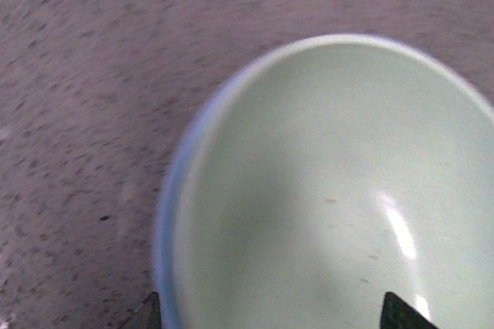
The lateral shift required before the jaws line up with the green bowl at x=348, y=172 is 4cm right.
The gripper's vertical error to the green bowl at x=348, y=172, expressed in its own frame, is 2cm down.
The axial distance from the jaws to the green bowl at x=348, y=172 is 10cm.
